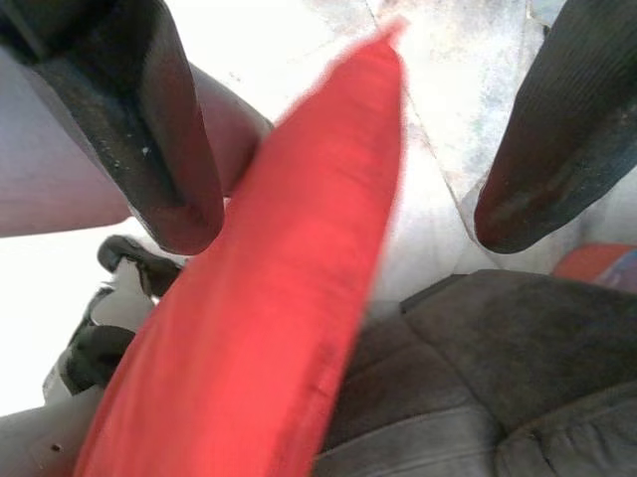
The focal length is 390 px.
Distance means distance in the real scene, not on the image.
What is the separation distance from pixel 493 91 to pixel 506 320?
0.42 metres

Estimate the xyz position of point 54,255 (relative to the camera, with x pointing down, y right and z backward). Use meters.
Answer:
(0.021, -0.448, -0.652)

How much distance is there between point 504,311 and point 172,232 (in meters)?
0.52

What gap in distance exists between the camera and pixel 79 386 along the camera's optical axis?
1.157 feet

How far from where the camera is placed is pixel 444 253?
0.75m

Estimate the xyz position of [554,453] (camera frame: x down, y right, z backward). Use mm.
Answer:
(154, 170, -283)

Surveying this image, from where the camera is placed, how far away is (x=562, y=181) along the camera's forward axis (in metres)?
0.07

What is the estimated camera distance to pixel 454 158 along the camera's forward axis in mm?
708

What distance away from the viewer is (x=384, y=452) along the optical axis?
0.39 m

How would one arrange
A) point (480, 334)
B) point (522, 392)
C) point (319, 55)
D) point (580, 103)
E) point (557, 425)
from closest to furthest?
point (580, 103) → point (557, 425) → point (522, 392) → point (480, 334) → point (319, 55)

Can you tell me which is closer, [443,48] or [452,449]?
[452,449]

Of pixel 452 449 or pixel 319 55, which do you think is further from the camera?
pixel 319 55

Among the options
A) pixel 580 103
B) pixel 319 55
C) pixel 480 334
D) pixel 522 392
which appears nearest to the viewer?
pixel 580 103

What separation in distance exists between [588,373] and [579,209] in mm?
361

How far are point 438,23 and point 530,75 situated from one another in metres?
0.69

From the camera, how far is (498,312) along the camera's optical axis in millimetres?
519

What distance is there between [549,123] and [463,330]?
49.1 centimetres

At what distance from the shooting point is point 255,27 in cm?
62.2

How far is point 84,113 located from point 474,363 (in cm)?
46.5

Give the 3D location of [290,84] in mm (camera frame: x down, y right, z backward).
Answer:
(-262, -51, -645)

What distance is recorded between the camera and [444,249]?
74.5 cm

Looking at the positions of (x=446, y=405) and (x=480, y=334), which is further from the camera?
(x=480, y=334)

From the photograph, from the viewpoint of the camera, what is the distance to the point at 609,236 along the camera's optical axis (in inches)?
31.70
